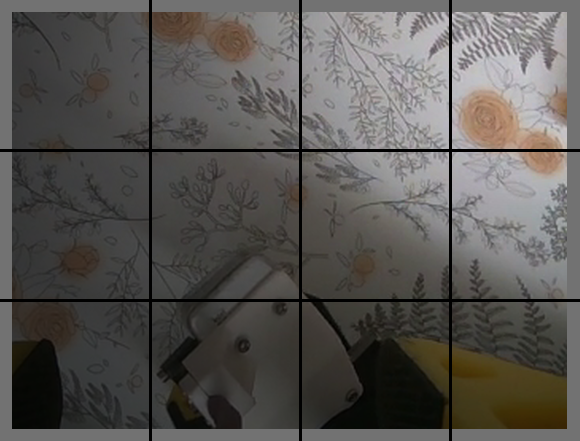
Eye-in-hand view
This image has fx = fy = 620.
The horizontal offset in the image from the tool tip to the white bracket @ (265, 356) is 2.0 centimeters to the right.
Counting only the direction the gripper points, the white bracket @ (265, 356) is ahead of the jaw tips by 10.5 centimeters.
